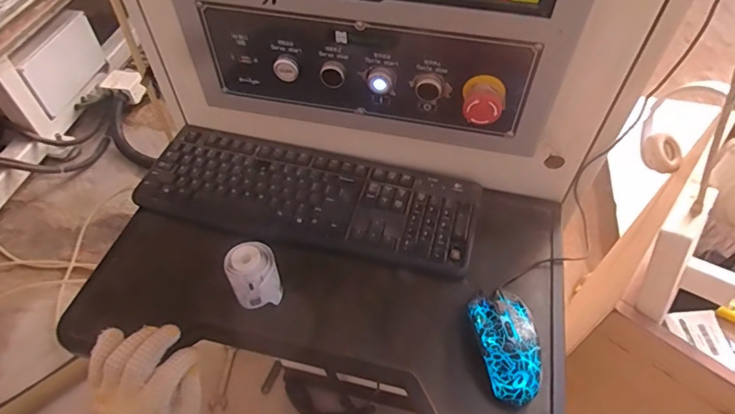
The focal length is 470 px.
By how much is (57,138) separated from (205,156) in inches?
67.18

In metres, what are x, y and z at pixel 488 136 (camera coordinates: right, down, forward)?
(0.144, -0.084, 0.560)

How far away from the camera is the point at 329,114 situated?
589 mm

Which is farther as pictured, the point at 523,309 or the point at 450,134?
the point at 450,134

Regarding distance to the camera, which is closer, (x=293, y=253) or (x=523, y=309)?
(x=523, y=309)

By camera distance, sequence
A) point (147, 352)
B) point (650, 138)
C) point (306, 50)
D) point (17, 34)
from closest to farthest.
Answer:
point (147, 352) → point (306, 50) → point (650, 138) → point (17, 34)

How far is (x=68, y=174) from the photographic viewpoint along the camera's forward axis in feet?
6.39

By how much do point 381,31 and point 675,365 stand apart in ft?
1.70

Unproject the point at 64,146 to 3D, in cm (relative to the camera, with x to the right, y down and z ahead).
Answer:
(-127.8, -25.6, 198.8)

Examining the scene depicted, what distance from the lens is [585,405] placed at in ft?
2.75

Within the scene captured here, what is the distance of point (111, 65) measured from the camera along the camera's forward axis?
2.28 m

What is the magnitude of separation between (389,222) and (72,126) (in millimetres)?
2042

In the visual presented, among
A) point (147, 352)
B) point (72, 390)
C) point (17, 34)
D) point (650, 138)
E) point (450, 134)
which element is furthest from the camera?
point (17, 34)

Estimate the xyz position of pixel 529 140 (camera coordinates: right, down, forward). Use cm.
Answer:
(18.9, -7.7, 54.7)

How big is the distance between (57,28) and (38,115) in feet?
1.26

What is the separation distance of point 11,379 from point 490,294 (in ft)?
5.24

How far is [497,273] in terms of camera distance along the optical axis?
565 millimetres

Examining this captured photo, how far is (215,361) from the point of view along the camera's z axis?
155.2cm

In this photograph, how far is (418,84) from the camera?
0.52 m

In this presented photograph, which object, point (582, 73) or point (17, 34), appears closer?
point (582, 73)

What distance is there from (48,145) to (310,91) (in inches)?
72.92

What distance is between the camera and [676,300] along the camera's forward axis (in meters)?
0.63

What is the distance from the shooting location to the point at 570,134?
55.5 centimetres
